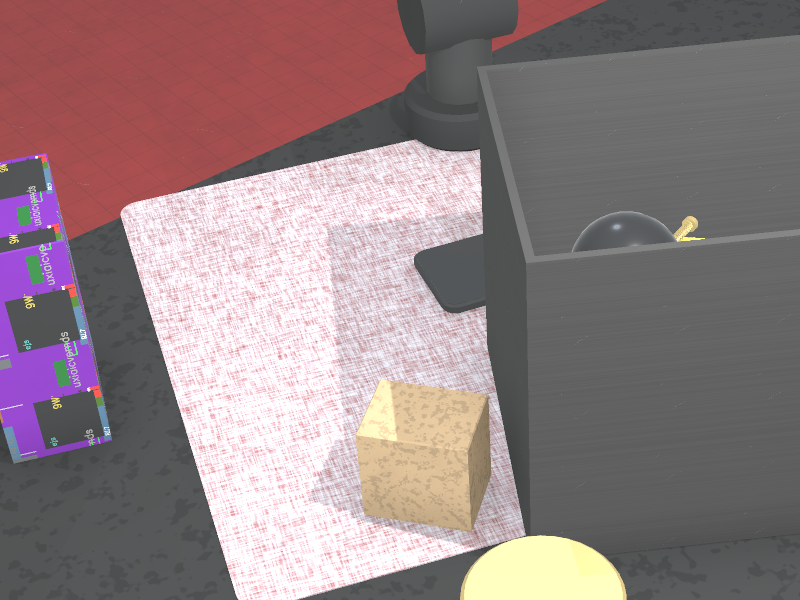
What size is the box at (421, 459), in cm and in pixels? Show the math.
Actual size ~ 8.3 cm
Edge pixels: (413, 522), (432, 387)
Size in the image = sqrt((432 - 413)**2 + (522 - 387)**2) = 136 px
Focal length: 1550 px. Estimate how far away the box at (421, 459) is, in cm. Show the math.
Distance from the camera = focal length * actual size / size in the image = 1550 * 8.3 / 136 = 94.6 cm
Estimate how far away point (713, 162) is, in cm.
98.7
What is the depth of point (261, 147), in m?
2.450
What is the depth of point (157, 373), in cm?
107.2
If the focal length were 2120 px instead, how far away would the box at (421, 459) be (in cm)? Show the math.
Distance from the camera = focal length * actual size / size in the image = 2120 * 8.3 / 136 = 129.4 cm
